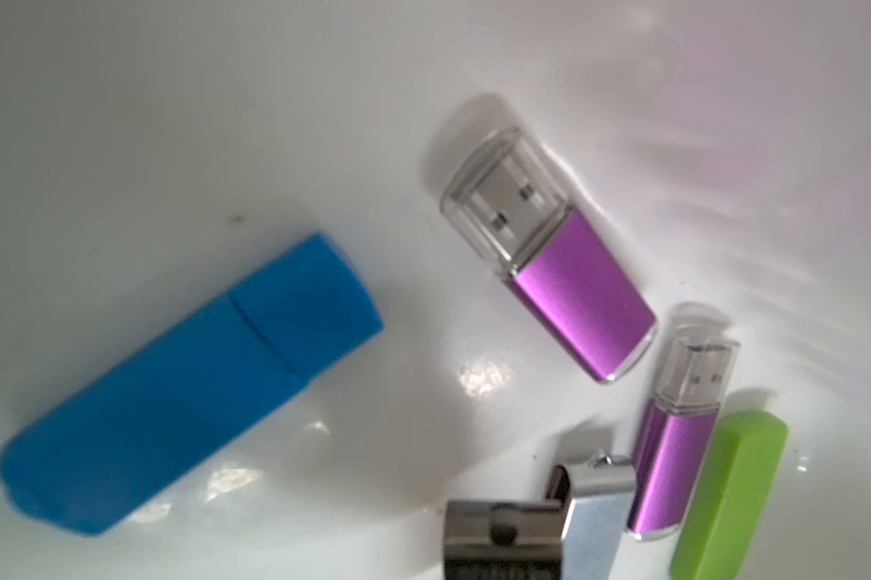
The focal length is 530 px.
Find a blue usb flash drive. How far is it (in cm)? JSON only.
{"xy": [217, 372], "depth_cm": 7.7}
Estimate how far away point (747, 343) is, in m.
0.126
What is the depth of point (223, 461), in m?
0.089
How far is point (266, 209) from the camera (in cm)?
7.4
